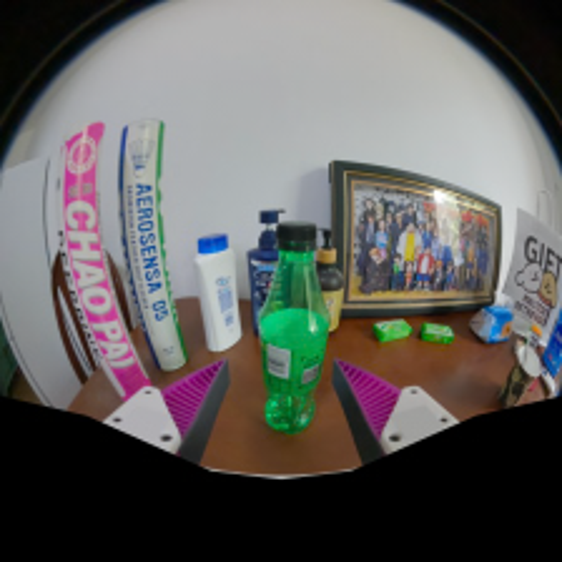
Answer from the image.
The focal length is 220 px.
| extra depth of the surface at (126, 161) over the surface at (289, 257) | 0.032 m |
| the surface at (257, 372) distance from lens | 0.341 m |
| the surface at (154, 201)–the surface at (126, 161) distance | 0.073 m |
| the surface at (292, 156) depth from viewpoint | 0.453 m |
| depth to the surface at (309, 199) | 0.488 m |
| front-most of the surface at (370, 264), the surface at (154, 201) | the surface at (154, 201) |
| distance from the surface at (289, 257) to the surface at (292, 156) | 0.398 m |
